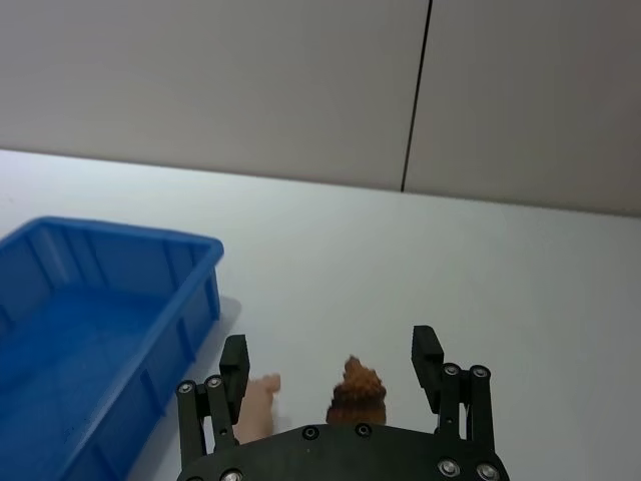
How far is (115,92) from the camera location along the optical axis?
548mm

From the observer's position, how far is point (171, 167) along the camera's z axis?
595 millimetres

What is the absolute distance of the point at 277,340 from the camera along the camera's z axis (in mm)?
331

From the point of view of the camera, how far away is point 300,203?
50.7cm

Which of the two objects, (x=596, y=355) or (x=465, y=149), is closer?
(x=596, y=355)

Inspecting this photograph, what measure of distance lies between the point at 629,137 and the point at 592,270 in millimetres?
174

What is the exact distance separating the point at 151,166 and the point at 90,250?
0.278 m

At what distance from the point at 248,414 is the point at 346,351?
121mm

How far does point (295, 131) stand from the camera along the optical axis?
0.534 m

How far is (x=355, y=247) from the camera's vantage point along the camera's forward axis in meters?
0.437

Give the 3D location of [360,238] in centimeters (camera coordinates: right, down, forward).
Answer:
(4.7, -0.2, 45.0)

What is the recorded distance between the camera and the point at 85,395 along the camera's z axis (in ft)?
0.917

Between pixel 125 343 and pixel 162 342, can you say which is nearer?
pixel 162 342

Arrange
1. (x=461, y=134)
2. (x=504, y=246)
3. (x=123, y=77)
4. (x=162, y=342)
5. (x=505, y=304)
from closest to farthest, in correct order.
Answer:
(x=162, y=342) → (x=505, y=304) → (x=504, y=246) → (x=461, y=134) → (x=123, y=77)

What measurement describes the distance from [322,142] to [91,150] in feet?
1.186

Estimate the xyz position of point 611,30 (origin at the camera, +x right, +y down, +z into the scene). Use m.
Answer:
(0.306, -0.220, 0.409)

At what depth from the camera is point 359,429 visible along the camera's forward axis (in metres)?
0.112

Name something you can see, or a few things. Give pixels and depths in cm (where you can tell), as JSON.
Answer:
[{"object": "brown animal", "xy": [356, 389]}, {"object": "pink pig", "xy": [255, 402], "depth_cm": 22.6}]
